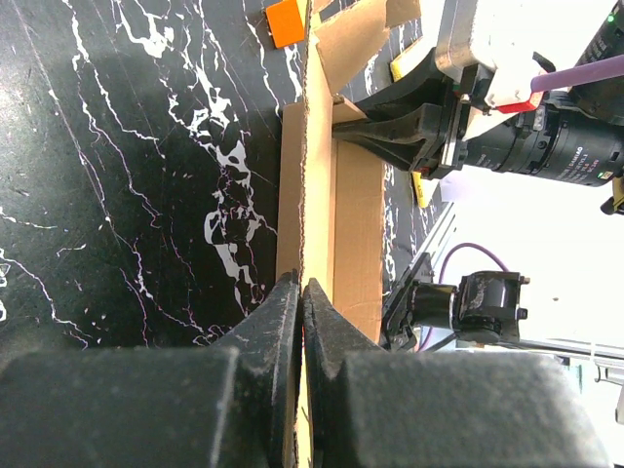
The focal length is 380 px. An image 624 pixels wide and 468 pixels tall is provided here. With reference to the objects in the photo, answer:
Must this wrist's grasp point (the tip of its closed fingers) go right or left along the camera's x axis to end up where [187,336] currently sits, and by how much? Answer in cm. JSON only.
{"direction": "left", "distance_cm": 6.8}

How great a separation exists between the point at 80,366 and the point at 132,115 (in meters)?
0.19

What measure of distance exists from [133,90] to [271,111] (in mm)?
116

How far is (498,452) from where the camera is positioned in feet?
0.09

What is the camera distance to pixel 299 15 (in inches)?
10.71

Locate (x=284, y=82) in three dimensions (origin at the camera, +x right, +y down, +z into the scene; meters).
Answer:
(-0.016, -0.123, 0.303)

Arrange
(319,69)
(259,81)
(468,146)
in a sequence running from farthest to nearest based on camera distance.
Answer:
(259,81) > (468,146) > (319,69)

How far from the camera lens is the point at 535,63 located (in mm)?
178

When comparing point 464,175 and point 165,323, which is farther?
point 464,175

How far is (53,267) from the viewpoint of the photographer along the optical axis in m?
0.17

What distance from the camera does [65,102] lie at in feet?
0.56

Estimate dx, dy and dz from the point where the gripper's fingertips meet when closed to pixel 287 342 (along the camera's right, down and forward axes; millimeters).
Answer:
(-2, 4, -66)

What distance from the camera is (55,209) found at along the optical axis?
0.547ft

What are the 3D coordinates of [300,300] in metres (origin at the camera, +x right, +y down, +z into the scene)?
(-0.001, 0.021, 0.123)

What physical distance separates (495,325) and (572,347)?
39.3 centimetres

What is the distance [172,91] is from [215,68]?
0.04 metres

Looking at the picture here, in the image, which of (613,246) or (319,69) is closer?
(319,69)

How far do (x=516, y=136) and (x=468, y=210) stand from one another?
0.54m

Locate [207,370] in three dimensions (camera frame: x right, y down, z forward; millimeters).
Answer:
(-8, 11, 33)

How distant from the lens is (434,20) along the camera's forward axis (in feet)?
2.06

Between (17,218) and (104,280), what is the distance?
0.05m

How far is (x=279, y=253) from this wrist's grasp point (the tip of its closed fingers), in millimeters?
150

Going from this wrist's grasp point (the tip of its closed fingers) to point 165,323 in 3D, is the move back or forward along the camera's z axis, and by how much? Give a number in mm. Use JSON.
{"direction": "forward", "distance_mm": 66}

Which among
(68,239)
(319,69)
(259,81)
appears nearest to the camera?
(68,239)

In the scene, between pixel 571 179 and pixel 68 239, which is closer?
pixel 68 239

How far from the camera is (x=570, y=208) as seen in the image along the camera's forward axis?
2.174 ft

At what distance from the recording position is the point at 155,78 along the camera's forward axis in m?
0.21
